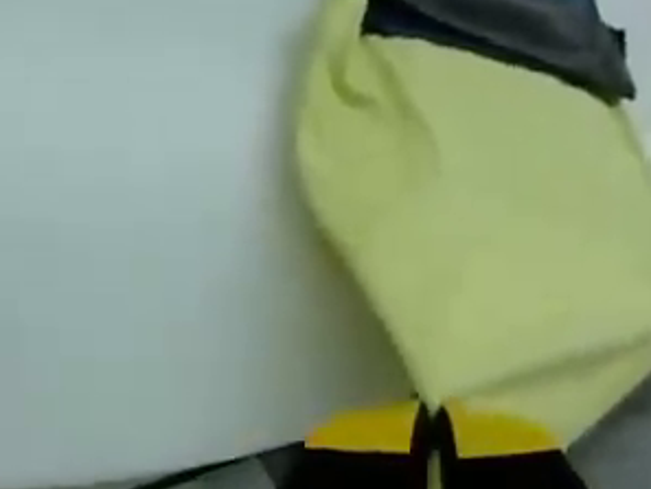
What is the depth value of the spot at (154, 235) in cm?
16.3
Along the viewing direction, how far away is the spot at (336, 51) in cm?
19.1
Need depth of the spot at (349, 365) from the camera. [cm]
19.6
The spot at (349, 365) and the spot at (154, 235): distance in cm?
9.6
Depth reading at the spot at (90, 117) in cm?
15.4
